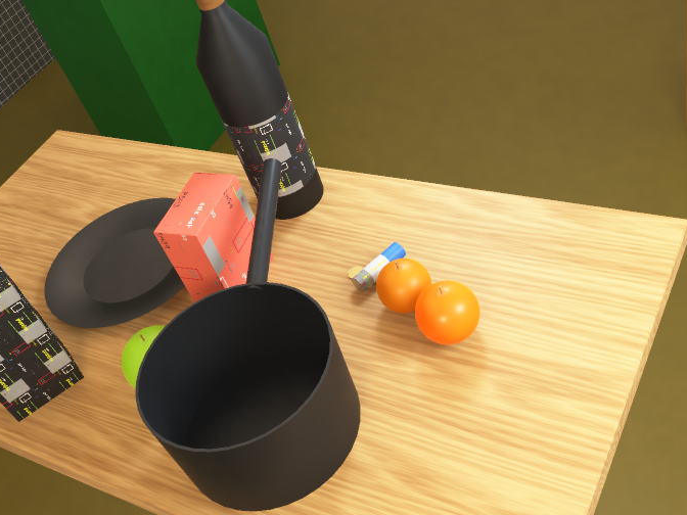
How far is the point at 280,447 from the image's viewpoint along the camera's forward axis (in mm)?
770

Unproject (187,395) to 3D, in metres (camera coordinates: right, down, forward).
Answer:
(-0.167, 0.149, 0.924)

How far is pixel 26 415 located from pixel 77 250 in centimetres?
26.4

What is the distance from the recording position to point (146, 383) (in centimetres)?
85.3

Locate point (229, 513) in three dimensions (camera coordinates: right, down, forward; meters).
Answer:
(-0.112, 0.251, 0.843)

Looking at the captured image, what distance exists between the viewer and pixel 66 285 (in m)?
1.14

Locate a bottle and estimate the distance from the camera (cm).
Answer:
(256,105), 100.3 cm

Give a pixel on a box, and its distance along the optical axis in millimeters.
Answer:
(2, 339), 938 millimeters

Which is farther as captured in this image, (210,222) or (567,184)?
(567,184)

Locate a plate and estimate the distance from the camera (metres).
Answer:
(112, 269), 1.146 metres

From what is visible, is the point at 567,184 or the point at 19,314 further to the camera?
the point at 567,184

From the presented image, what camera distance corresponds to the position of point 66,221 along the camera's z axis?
1.26m

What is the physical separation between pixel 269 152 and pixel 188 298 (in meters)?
0.21

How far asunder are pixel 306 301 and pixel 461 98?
6.385ft

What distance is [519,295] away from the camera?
0.93 metres

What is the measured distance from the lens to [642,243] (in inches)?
36.96

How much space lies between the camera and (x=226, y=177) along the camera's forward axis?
98.7 cm

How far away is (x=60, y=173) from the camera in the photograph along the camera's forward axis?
1353mm

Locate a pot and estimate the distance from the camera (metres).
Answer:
(252, 385), 0.942 metres

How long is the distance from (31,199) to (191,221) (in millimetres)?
491
